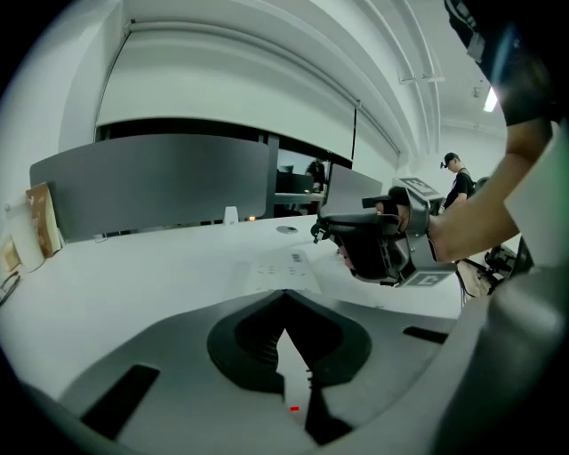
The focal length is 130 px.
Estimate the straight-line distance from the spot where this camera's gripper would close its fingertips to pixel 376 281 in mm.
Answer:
133

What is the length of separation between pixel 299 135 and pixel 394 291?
35.30 inches

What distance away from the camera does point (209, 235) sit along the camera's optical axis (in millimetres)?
317

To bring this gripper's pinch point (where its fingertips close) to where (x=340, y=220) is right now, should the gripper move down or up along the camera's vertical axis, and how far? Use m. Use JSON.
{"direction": "up", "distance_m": 0.061}

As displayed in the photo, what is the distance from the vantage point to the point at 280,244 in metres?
0.318

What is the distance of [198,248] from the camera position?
0.255 meters

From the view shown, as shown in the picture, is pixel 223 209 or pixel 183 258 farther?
pixel 223 209

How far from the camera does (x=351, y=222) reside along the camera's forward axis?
0.161m

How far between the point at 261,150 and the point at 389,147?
2316 millimetres

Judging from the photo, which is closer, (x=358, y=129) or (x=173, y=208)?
(x=173, y=208)

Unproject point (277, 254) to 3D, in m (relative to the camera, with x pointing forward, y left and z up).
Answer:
(0.271, 0.012, -0.057)

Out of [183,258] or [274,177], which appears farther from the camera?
[274,177]

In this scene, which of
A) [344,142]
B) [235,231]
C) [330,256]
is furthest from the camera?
[344,142]

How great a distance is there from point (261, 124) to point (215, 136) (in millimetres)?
440

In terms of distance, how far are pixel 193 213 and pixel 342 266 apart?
1.298ft

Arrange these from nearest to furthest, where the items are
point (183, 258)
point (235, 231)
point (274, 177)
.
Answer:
point (183, 258), point (235, 231), point (274, 177)

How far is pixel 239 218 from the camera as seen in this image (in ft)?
1.368

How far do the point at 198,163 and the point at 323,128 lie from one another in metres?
0.919

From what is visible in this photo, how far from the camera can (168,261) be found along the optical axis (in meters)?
0.196

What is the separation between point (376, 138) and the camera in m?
1.279

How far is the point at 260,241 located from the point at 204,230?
0.531 feet

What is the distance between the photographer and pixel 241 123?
0.555 m

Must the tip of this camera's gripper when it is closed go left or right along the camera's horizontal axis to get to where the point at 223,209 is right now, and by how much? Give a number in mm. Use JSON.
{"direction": "left", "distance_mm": 185}

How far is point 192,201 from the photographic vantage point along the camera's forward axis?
0.318 m

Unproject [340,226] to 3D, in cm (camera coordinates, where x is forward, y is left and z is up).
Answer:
(17.3, -7.6, 0.1)

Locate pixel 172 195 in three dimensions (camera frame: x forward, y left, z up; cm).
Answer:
(28.5, 28.6, 8.0)

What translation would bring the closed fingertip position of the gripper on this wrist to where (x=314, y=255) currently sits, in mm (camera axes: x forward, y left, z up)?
(177, -59, -9)
